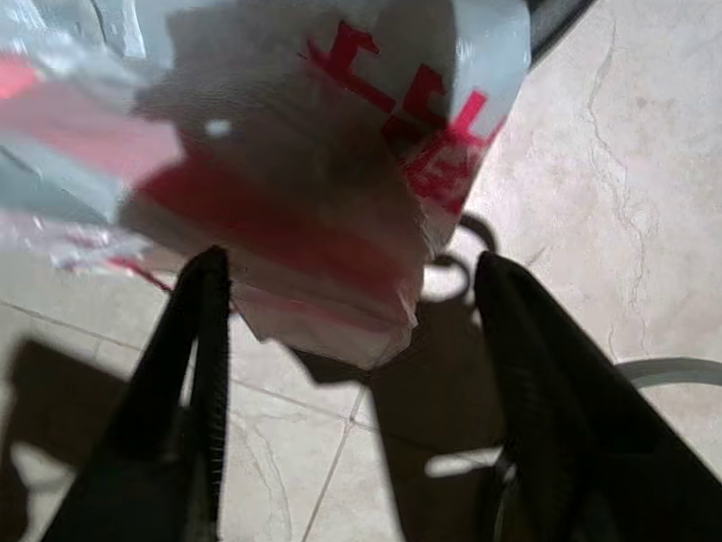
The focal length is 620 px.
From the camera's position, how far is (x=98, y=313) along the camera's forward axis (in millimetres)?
425

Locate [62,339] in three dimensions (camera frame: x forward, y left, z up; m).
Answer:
(0.428, 0.215, -0.049)

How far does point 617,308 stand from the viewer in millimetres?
433

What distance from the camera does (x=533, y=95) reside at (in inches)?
15.81

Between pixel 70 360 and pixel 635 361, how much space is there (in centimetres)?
39.9

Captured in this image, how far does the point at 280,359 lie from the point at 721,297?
0.30 metres

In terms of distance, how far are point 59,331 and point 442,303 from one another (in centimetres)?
27.2

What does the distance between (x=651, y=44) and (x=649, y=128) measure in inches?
1.96

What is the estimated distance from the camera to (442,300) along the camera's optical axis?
0.43 meters

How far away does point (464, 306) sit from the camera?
43.2 centimetres

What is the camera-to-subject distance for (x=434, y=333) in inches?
17.08

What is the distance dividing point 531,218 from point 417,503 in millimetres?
223

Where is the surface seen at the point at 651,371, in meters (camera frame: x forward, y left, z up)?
(0.440, -0.198, -0.070)

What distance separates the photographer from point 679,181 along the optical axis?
41.8cm

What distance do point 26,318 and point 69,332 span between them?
0.106 feet

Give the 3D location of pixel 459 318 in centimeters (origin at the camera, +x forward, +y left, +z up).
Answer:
(43.1, -6.6, -3.3)

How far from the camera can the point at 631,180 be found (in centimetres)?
41.5

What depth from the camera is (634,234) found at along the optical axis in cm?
42.3
